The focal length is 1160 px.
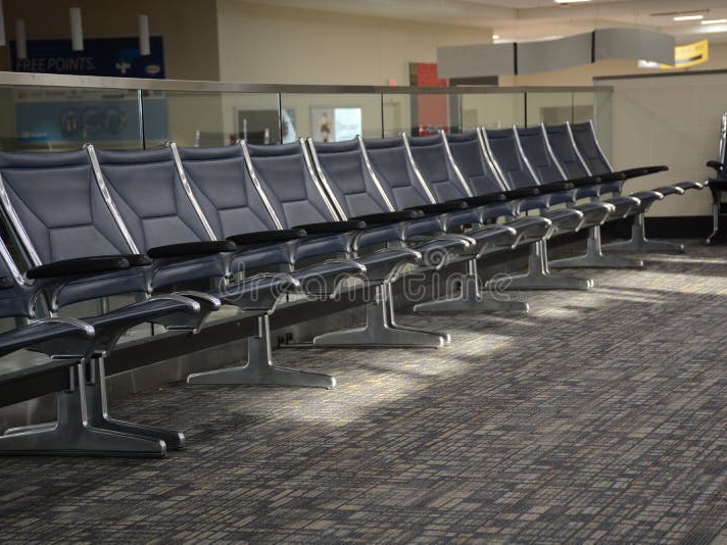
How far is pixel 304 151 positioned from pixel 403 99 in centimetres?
166

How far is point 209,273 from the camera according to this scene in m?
4.34

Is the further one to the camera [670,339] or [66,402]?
[670,339]

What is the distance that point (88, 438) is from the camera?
11.7 feet

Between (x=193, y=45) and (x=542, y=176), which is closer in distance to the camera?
(x=542, y=176)

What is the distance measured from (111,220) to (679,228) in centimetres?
635

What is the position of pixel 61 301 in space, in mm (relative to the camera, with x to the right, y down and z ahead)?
(-975, 94, 3766)

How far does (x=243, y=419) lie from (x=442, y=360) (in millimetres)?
1170

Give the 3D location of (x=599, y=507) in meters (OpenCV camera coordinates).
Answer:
(0.58, 0.58, 2.86)

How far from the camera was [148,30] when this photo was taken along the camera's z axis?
504 inches

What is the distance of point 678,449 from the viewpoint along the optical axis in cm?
336

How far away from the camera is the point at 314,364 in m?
4.91

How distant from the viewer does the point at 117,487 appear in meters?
3.22

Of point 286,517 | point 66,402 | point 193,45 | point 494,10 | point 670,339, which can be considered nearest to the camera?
point 286,517

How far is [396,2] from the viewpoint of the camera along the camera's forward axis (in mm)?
14630

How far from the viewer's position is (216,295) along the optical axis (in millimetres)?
4051

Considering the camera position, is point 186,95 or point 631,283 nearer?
point 186,95

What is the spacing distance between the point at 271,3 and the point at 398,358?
9.29m

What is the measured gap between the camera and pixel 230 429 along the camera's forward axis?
3.85 metres

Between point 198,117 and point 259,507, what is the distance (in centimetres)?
247

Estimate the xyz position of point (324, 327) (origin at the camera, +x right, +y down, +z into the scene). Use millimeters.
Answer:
(-192, 267, 5681)

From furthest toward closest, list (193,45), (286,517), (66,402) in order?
(193,45) > (66,402) > (286,517)

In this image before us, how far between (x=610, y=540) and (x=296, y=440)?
1280mm
